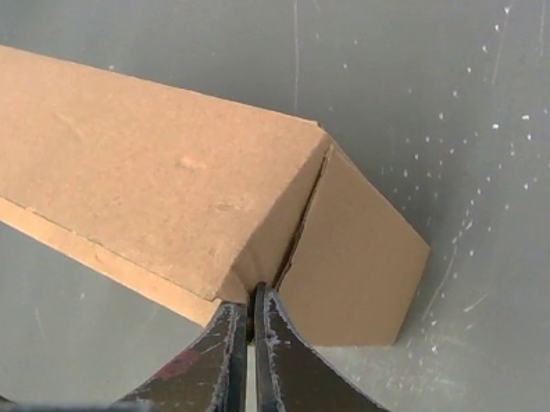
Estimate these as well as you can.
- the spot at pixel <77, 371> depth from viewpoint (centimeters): 41.0
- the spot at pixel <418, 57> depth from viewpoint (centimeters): 33.3
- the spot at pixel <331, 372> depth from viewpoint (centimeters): 9.0
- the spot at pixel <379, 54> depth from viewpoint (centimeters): 34.5
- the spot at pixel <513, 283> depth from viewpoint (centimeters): 28.9
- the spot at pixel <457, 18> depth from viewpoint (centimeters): 32.7
